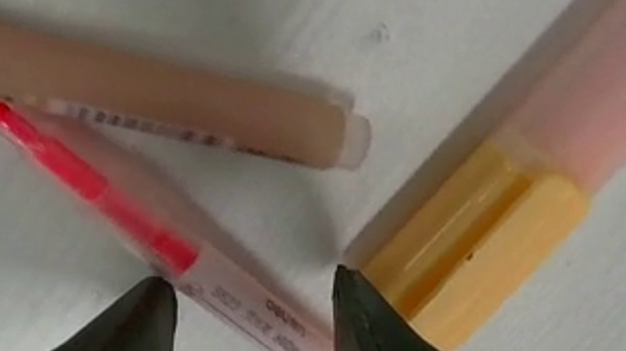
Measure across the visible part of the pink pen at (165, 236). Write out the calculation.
Physical span ≈ 1.2 cm
Edge pixels: (146, 258), (189, 210)
Apparent span = √((189 − 146)² + (258 − 210)²) = 64 px
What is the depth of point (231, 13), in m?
0.13
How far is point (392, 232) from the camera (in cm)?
15.4
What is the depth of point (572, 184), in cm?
14.1
